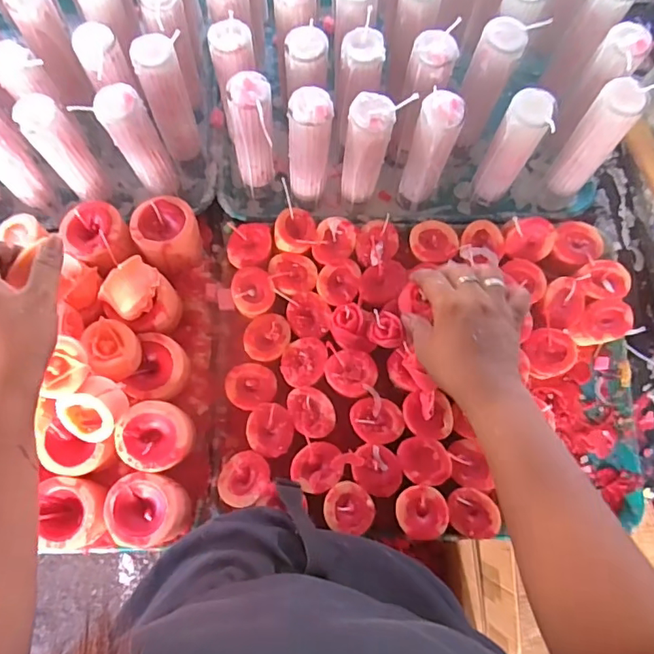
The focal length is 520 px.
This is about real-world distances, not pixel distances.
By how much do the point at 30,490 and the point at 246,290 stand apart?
0.953 ft

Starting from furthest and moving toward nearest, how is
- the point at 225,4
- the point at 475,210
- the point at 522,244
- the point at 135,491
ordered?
the point at 475,210
the point at 522,244
the point at 225,4
the point at 135,491

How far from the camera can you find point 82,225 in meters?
0.546

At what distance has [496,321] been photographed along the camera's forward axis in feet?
1.369

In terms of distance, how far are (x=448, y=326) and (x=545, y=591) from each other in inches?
7.95

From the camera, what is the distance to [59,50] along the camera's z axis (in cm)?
53.5

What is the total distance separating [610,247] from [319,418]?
0.390 meters

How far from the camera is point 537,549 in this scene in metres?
0.357

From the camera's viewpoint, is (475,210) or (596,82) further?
(475,210)

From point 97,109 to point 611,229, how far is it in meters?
0.568

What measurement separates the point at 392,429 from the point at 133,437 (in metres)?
0.253

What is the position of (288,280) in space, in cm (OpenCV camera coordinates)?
(-4.2, -4.9, 56.0)

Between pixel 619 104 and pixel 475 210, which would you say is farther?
pixel 475 210

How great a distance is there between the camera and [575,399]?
0.574 m

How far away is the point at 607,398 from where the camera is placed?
0.576 meters

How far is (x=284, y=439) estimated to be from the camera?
50.8 cm

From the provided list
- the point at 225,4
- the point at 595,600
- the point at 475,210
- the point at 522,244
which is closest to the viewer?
the point at 595,600

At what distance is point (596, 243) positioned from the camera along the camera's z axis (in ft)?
1.870

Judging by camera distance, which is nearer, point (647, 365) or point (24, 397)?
point (24, 397)

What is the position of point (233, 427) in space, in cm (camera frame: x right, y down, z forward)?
(-10.1, 10.8, 54.1)

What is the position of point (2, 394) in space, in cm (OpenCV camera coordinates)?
(-20.7, 4.3, 31.8)

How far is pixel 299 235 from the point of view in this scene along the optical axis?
1.881 feet

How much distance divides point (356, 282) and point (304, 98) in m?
0.183
